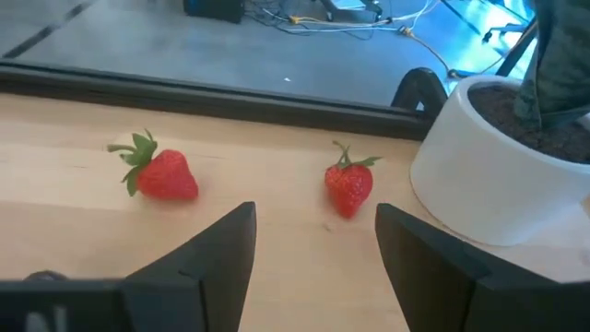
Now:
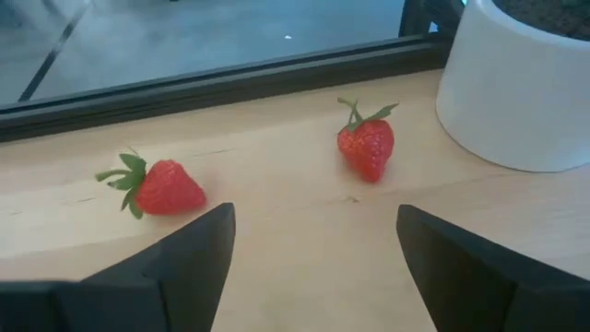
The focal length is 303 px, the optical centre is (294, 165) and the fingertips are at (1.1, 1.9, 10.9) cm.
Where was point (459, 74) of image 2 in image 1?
[434, 147]
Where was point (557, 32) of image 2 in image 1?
[510, 135]
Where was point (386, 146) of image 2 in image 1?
[365, 189]
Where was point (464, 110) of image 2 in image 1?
[432, 177]
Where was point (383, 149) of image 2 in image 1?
[362, 191]
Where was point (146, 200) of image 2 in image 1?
[147, 180]
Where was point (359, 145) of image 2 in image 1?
[344, 182]
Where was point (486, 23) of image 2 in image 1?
[461, 115]
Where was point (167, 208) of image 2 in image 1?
[162, 193]
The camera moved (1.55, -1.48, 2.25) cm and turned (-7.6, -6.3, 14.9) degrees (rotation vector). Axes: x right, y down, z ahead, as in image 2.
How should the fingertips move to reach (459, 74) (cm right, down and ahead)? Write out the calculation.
Same point in image 1: (434, 147)
Lens distortion: small
With the camera's turn undone = (434, 147) rotated by (7.6, 6.3, -14.9) degrees = (465, 61)
Disparity in y = 61 - 74 = -13 px
Pixels from centre = 61 - 165 = -104 px
Depth = (focal length × move down - pixels from centre × move ahead) / disparity = (303 × (-1.48) - (-104) × 2.25) / (-13) = (-448.44 - (-234)) / (-13) = -214.44 / (-13) = 16.5 cm
Right of the camera ≈ 9.1 cm
Down from the camera ≈ -5.1 cm
From the fingertips = (right, down, depth) - fingertips = (9.1, -5.1, 16.5) - (1.1, 1.9, 10.9) = (8.0, -7.0, 5.6) cm
Between the fingers? no
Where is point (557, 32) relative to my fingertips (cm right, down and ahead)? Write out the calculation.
Same point in image 1: (510, 135)
Lens distortion: small
With the camera's turn undone = (510, 135) rotated by (7.6, 6.3, -14.9) degrees = (551, 22)
Disparity in y = 22 - 32 = -10 px
Pixels from centre = 22 - 165 = -143 px
Depth = (focal length × move down - pixels from centre × move ahead) / disparity = (303 × (-1.48) - (-143) × 2.25) / (-10) = (-448.44 - (-321.75)) / (-10) = -126.69 / (-10) = 12.7 cm
Right of the camera ≈ 11.2 cm
Down from the camera ≈ -5.6 cm
From the fingertips = (right, down, depth) - fingertips = (11.2, -5.6, 12.7) - (1.1, 1.9, 10.9) = (10.1, -7.5, 1.8) cm
Between the fingers? no
